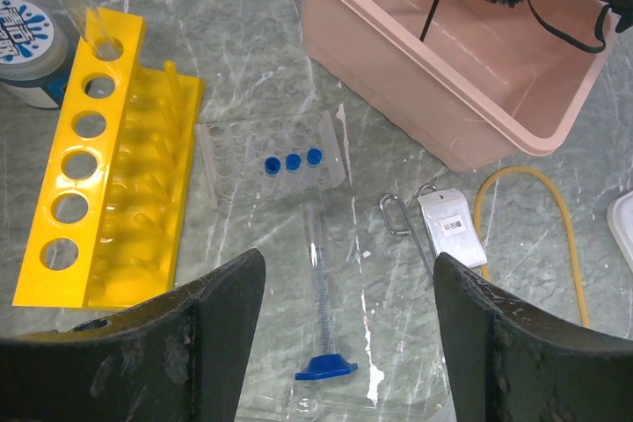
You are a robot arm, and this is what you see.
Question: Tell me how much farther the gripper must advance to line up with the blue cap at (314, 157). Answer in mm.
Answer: 163 millimetres forward.

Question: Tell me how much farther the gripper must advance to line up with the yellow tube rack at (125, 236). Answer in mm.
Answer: 112 millimetres forward.

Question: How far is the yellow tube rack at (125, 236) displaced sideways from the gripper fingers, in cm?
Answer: I'd say 20.6 centimetres to the left.

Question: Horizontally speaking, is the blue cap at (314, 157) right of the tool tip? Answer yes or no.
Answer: no

